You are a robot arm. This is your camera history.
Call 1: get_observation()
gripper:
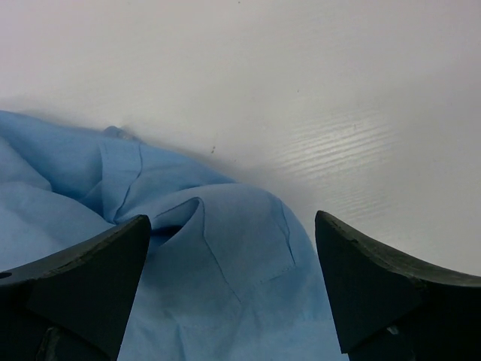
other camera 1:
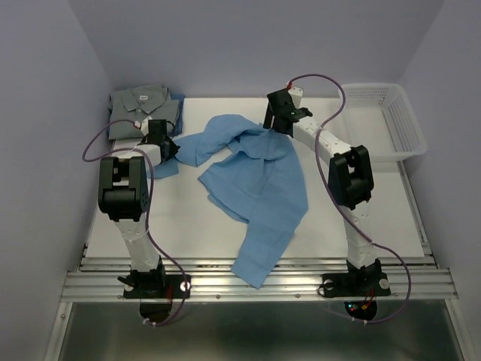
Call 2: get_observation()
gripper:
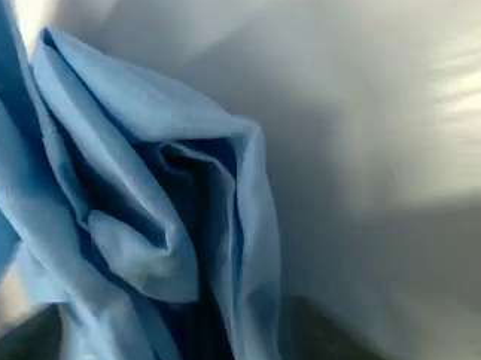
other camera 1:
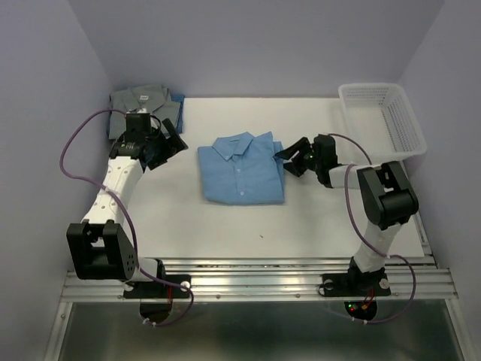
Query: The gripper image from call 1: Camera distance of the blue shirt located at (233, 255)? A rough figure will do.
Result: 177 mm
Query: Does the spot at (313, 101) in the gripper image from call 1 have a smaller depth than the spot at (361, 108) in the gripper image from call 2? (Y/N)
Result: N
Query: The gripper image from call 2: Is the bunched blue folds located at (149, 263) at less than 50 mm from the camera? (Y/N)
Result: N
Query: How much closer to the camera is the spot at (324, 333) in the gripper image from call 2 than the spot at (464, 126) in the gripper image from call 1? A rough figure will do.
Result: 108 mm
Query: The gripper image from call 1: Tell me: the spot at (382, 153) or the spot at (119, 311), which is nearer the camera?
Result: the spot at (119, 311)
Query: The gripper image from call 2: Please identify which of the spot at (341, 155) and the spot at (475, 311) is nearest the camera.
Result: the spot at (475, 311)
